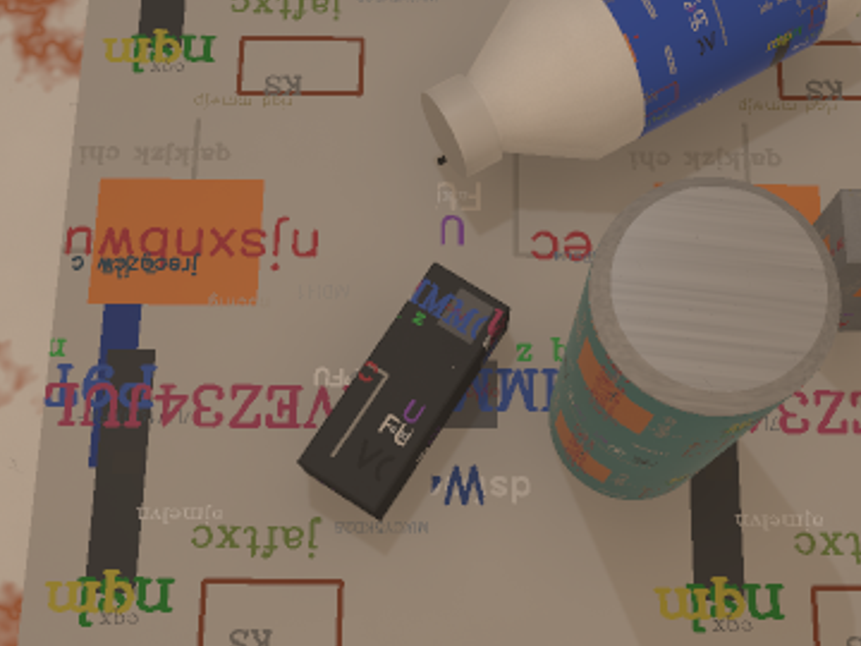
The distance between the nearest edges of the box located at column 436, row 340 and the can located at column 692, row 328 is 2 cm.
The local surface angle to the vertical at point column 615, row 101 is 35 deg.
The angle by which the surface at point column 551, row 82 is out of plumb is 50 deg.
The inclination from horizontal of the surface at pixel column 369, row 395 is 0 deg.
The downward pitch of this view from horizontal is 73 deg.
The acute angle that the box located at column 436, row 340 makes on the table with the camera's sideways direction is 57 deg.
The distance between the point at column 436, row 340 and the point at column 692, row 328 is 13 cm.
